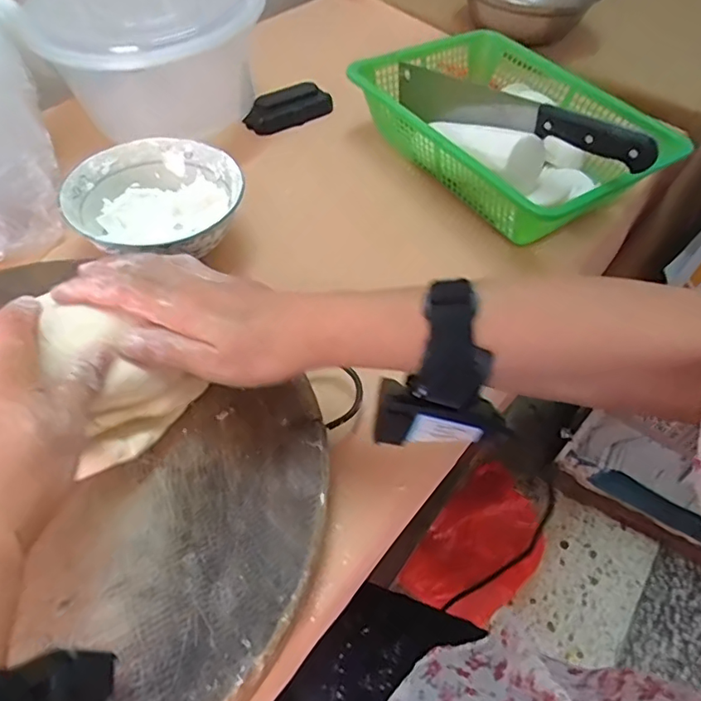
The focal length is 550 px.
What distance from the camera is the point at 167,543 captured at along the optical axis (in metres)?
0.305

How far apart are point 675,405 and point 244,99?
55.2cm

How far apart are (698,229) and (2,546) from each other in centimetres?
83.9

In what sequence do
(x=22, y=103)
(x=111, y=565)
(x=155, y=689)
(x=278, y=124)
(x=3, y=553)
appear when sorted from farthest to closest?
1. (x=278, y=124)
2. (x=22, y=103)
3. (x=111, y=565)
4. (x=155, y=689)
5. (x=3, y=553)

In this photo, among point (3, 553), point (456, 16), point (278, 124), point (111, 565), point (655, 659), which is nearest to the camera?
point (3, 553)

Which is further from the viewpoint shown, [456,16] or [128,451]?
[456,16]

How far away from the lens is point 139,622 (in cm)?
28.0

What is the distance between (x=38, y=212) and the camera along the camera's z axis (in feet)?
1.597

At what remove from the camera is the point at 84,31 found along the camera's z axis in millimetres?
537

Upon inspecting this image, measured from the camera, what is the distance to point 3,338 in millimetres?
265

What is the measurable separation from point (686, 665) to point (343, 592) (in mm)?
950

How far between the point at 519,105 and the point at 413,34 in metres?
0.404

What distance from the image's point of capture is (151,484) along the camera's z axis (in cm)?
32.5

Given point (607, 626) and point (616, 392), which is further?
point (607, 626)

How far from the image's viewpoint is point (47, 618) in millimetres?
277

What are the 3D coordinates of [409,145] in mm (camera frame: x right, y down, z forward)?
(65, -224, 597)

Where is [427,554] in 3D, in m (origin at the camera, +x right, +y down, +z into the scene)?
(0.145, 0.386, 1.032)

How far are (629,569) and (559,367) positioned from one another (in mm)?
994

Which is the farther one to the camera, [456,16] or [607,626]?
[607,626]

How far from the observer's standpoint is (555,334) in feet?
0.870

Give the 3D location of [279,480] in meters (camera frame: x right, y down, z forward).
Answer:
(-0.043, 0.079, 0.333)

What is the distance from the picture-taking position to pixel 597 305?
0.846 feet

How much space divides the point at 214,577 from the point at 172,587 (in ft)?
0.071
